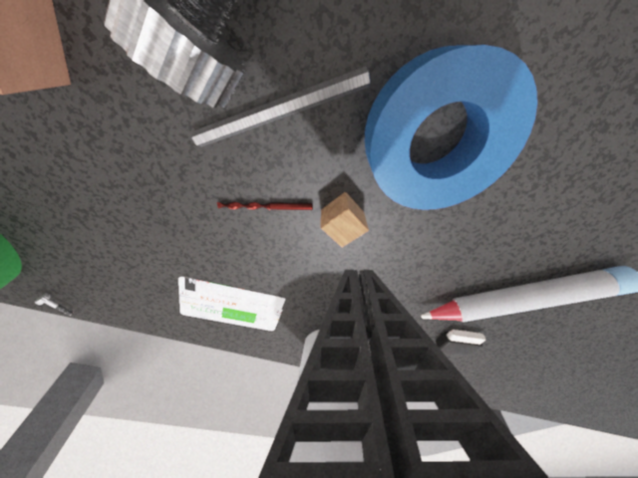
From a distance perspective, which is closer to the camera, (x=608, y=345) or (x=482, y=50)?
(x=482, y=50)

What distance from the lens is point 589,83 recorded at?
0.101 meters

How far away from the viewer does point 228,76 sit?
78 mm

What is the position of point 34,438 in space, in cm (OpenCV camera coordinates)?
(-198.5, 139.4, 163.8)

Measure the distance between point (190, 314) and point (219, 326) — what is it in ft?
0.097

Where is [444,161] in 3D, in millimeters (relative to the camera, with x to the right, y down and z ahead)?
(64, -39, 120)

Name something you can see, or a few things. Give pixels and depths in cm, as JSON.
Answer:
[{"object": "card", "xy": [229, 304], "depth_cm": 20.4}, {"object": "bolt", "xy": [48, 300], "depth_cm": 19.6}, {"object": "marker", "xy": [539, 295], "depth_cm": 17.1}, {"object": "plug", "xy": [460, 342], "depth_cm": 22.4}, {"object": "cube", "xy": [343, 220], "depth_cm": 12.5}]

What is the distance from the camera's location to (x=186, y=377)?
2.169 meters

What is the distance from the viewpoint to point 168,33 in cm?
6.3

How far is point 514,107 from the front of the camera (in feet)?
0.297

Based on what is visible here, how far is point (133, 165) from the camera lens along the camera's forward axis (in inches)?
4.99

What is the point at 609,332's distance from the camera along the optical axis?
228 millimetres

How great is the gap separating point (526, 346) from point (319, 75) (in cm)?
32.1

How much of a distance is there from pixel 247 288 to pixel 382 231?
0.116 metres

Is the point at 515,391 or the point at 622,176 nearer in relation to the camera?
the point at 622,176

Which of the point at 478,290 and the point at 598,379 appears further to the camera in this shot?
the point at 598,379

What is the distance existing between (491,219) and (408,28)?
11.5 cm

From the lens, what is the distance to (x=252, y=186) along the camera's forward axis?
134 millimetres
